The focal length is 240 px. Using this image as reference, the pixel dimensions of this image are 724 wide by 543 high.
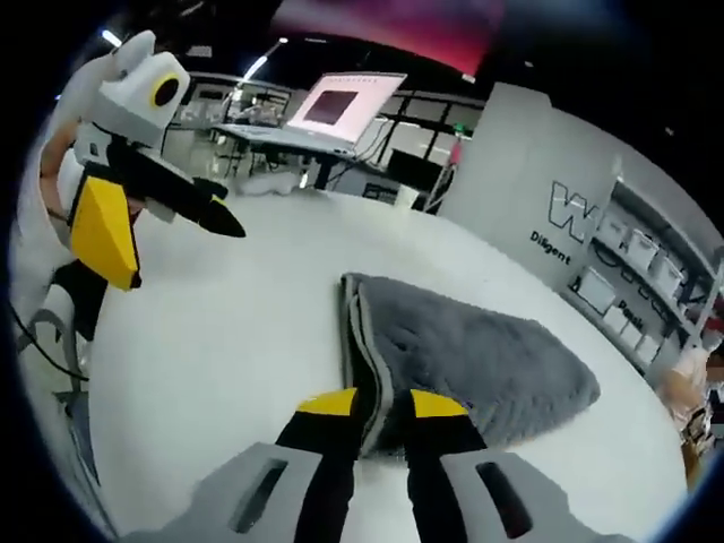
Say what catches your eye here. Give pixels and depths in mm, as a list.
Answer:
- towel (475, 362): 178 mm
- lit screen (334, 108): 507 mm

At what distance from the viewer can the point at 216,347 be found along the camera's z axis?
0.437ft

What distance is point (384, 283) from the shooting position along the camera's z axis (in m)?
0.24

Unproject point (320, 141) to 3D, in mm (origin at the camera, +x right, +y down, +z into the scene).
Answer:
(-119, -306, 452)

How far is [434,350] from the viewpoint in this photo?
166 millimetres

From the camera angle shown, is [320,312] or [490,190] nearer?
[320,312]

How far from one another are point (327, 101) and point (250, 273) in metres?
0.58

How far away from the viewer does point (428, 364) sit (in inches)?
5.88

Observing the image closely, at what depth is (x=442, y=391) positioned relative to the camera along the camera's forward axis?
136 millimetres

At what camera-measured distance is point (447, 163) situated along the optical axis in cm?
244.1

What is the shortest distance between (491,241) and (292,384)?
278.1cm

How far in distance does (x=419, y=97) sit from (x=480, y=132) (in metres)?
1.96

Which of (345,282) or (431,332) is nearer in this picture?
(431,332)

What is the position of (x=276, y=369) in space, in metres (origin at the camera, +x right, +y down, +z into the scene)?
(-0.066, 0.058, 0.143)

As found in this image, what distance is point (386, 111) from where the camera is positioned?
3.95 m

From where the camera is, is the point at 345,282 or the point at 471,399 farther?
the point at 345,282

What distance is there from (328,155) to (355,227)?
181 millimetres

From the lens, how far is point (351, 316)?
0.626ft
